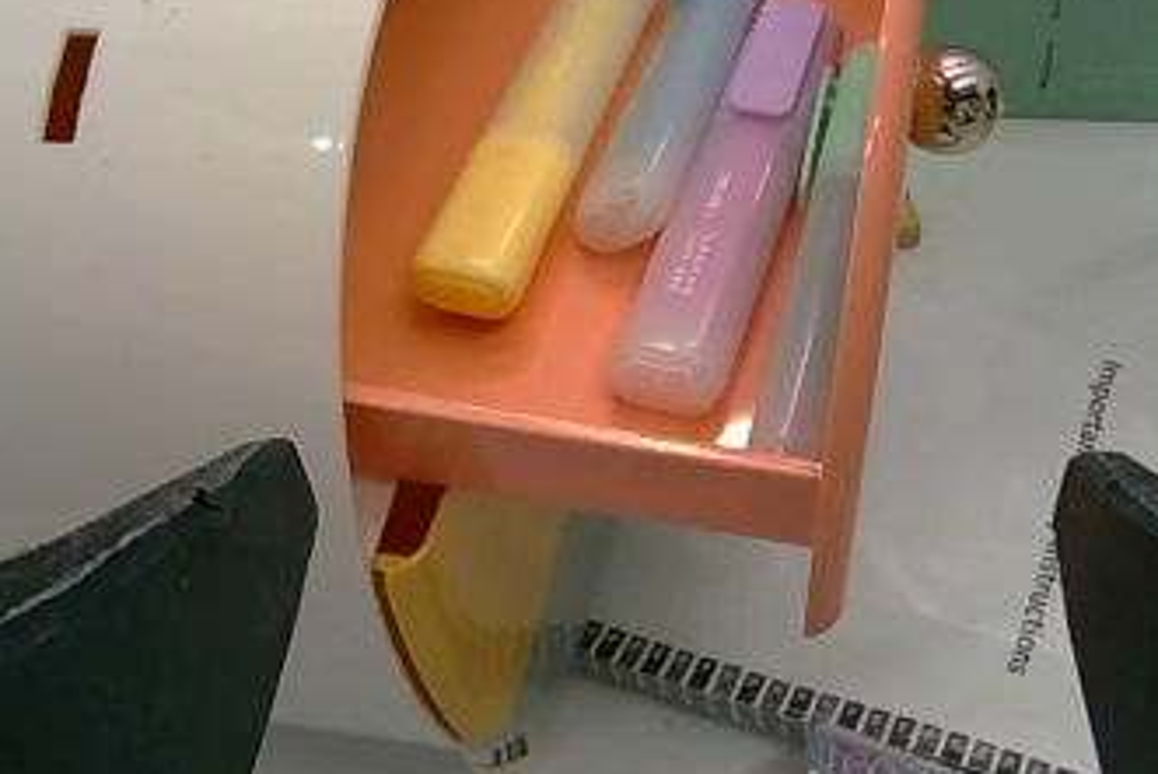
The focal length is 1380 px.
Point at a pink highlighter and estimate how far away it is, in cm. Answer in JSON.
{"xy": [669, 362], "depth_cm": 26.4}
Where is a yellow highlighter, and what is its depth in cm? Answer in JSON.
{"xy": [477, 260], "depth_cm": 27.4}
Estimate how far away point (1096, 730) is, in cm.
13.5
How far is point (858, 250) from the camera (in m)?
0.233
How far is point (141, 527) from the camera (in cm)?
11.5
